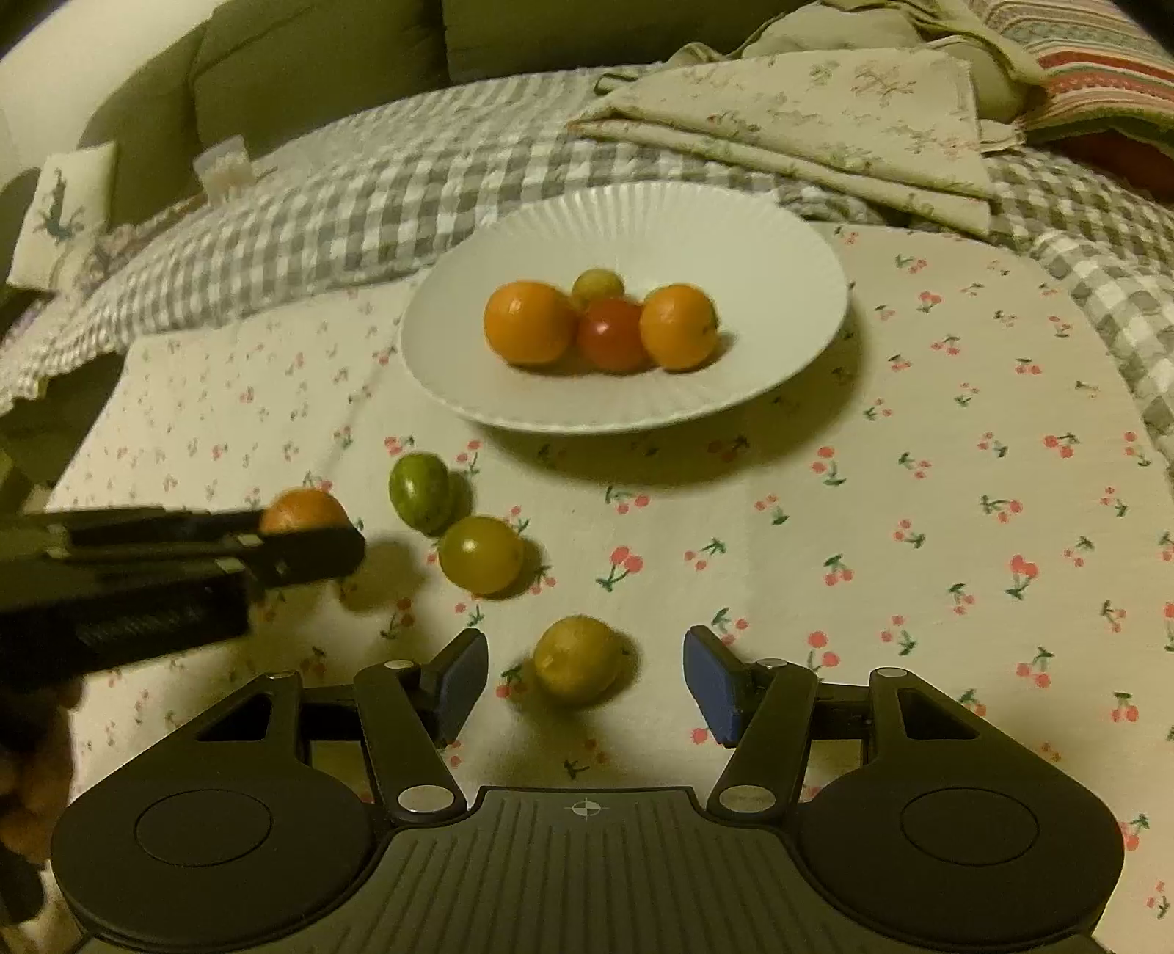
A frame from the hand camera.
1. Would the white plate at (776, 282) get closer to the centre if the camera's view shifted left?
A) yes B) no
B
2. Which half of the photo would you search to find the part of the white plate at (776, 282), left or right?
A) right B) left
A
